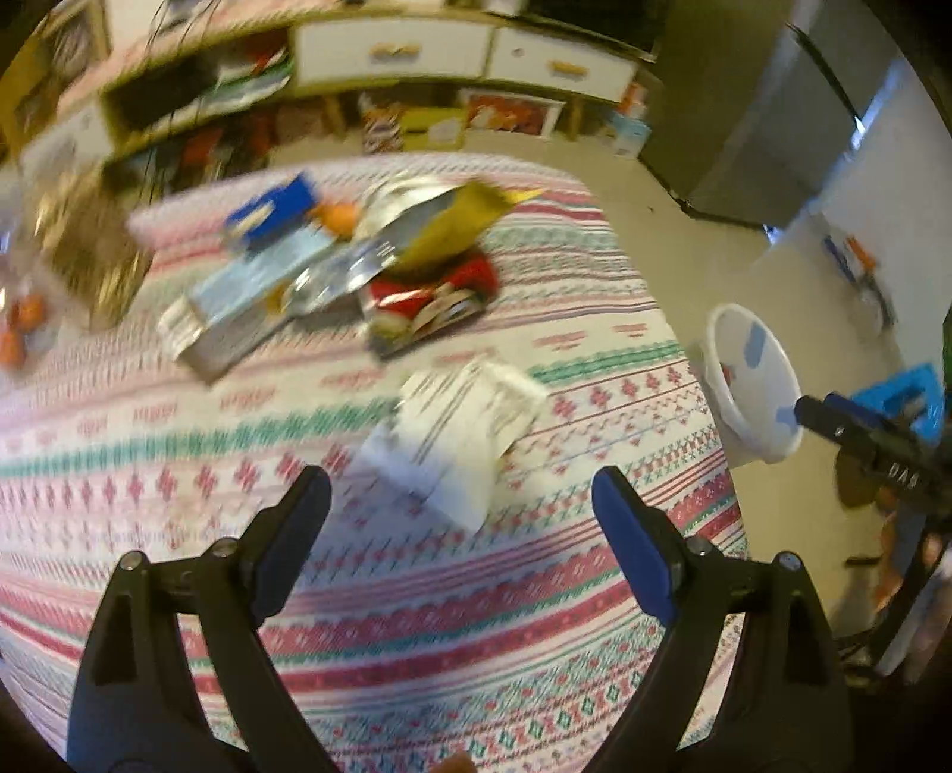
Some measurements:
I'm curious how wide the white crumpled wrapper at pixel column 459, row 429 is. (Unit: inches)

Approximately 2.6 inches

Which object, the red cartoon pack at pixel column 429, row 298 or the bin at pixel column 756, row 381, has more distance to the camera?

The bin

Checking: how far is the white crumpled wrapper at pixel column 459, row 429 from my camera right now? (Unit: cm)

Approximately 18.9 centimetres

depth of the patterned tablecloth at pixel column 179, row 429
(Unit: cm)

Approximately 17.5 centimetres

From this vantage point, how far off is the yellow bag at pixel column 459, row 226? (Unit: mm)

Approximately 160 millimetres

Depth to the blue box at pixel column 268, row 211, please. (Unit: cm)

Approximately 17.1 centimetres

